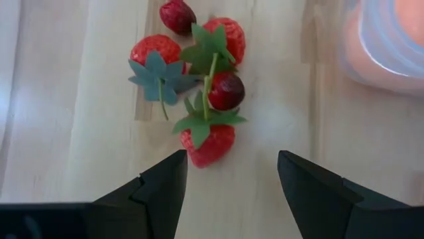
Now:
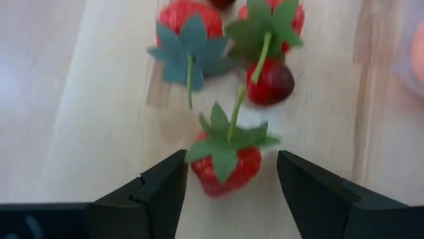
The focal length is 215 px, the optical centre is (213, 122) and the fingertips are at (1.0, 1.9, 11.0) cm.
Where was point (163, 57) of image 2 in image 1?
[141, 82]
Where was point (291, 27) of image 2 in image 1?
[226, 48]
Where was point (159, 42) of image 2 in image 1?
[135, 72]
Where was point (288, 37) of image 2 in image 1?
[228, 55]
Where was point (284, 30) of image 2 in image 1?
[224, 50]
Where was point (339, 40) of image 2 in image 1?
[287, 43]
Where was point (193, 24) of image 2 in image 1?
[153, 56]
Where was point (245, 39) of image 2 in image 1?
[198, 60]
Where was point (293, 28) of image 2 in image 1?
[228, 49]
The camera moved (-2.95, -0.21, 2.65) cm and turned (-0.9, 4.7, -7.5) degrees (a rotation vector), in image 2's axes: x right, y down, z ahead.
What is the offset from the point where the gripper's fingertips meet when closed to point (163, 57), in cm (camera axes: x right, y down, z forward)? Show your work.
Match in image 1: (141, 82)
Lens distortion: small
Without the rotation = (141, 82) rotated by (0.9, -4.7, 7.5) degrees = (127, 67)
Parallax in x = 127 - 163 = -36 px
Pixels from centre = 127 - 213 = -86 px
Depth = (focal length * move right - pixels from centre * move ahead) / parallax = (215 * (-2.95) - (-86) * 2.65) / (-36) = (-634.25 - (-227.9)) / (-36) = -406.35 / (-36) = 11.3 cm
Right of the camera = (x - centre x) * depth / focal length = (163 - 213) * 11.3 / 215 = -2.6 cm
Down from the camera = (y - centre y) * depth / focal length = (57 - 122) * 11.3 / 215 = -3.4 cm
From the fingertips = (right, down, depth) - fingertips = (-2.6, -3.4, 11.3) - (1.0, 1.9, 11.0) = (-3.6, -5.3, 0.3) cm
Between the fingers? no
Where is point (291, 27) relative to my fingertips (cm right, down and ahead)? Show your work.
Match in image 1: (226, 48)
Lens distortion: small
Without the rotation = (226, 48) rotated by (0.9, -4.7, 7.5) degrees = (218, 46)
Parallax in x = 218 - 291 = -73 px
Pixels from centre = 218 - 213 = 5 px
Depth = (focal length * move right - pixels from centre * move ahead) / parallax = (215 * (-2.95) - 5 * 2.65) / (-73) = (-634.25 - 13.25) / (-73) = -647.5 / (-73) = 8.9 cm
Right of the camera = (x - centre x) * depth / focal length = (291 - 213) * 8.9 / 215 = 3.2 cm
Down from the camera = (y - centre y) * depth / focal length = (27 - 122) * 8.9 / 215 = -3.9 cm
From the fingertips = (right, down, depth) - fingertips = (3.2, -3.9, 8.9) - (1.0, 1.9, 11.0) = (2.2, -5.8, -2.1) cm
Between the fingers? no
